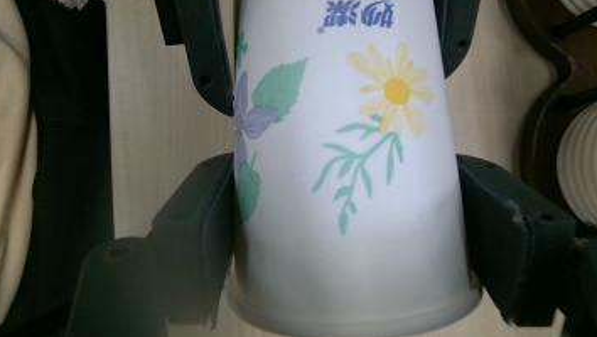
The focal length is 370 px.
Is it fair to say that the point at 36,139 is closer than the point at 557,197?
No

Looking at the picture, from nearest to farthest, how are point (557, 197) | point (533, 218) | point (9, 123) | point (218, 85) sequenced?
1. point (533, 218)
2. point (218, 85)
3. point (557, 197)
4. point (9, 123)

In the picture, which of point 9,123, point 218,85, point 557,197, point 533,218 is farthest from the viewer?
point 9,123

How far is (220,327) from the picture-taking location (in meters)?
0.186

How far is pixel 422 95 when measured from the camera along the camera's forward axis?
0.068 metres

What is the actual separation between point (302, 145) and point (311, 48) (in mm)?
18

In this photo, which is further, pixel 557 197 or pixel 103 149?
pixel 103 149

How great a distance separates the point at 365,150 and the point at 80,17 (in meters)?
0.279

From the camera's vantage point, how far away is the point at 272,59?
0.069 meters

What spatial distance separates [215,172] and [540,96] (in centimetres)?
18.9

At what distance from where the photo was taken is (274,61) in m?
0.069

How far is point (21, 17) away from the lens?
0.246m

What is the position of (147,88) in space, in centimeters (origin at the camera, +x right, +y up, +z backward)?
(-7.6, 4.1, -18.6)

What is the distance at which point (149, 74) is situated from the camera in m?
0.187

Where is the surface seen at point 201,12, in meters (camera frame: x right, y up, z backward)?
(-0.021, 0.035, -0.081)

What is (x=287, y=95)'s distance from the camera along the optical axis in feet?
0.219

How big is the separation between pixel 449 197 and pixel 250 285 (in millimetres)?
41

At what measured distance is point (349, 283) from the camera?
0.062 meters

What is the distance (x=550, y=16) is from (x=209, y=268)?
0.211m

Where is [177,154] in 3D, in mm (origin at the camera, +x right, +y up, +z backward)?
(-60, 7, -186)

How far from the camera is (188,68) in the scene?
18.7cm

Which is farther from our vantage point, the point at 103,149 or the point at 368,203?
the point at 103,149

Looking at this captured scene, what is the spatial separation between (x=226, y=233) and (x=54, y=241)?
0.209 m
